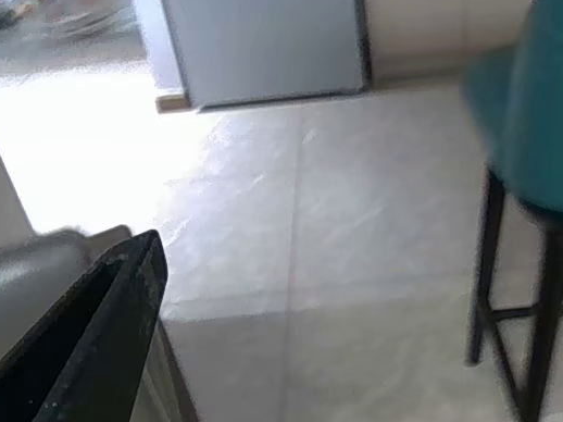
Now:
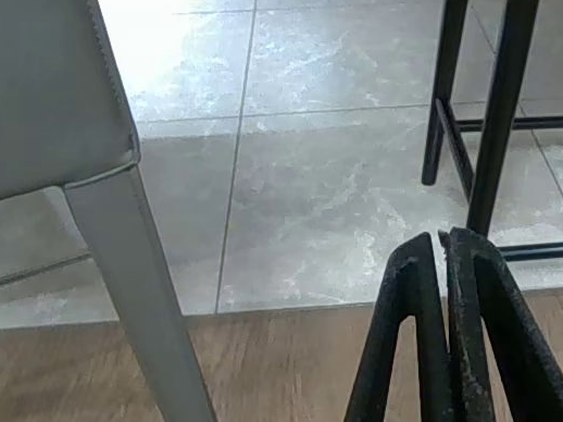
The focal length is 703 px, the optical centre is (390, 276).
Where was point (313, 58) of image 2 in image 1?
[357, 221]
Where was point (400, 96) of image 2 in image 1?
[441, 262]
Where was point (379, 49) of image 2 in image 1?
[419, 208]
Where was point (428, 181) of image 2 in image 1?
[473, 360]
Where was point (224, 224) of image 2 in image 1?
[279, 416]
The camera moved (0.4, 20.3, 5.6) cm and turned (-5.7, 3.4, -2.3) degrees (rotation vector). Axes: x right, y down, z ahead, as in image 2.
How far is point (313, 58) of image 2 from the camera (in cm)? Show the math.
Same point in image 1: (357, 221)
Lens distortion: small
With the camera's turn undone = (357, 221) rotated by (5.7, -3.4, 2.3) degrees = (318, 147)
Shift in y = 147 - 58 = 89 px
Pixels from centre = 147 - 276 = -129 px
Depth = (focal length · move down - pixels from centre · move ahead) / shift = (703 · 20.3 - (-129) · 5.6) / 89 = (14270.9 - (-722.4)) / 89 = 14993.3 / 89 = 168.5 cm
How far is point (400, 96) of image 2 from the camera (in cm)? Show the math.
Same point in image 1: (441, 262)
Lens distortion: small
With the camera's turn undone = (441, 262) rotated by (5.7, -3.4, 2.3) degrees = (401, 193)
Shift in y = 193 - 96 = 97 px
Pixels from centre = 193 - 276 = -83 px
Depth = (focal length · move down - pixels from centre · move ahead) / shift = (703 · 20.3 - (-83) · 5.6) / 97 = (14270.9 - (-464.8)) / 97 = 14735.7 / 97 = 151.9 cm
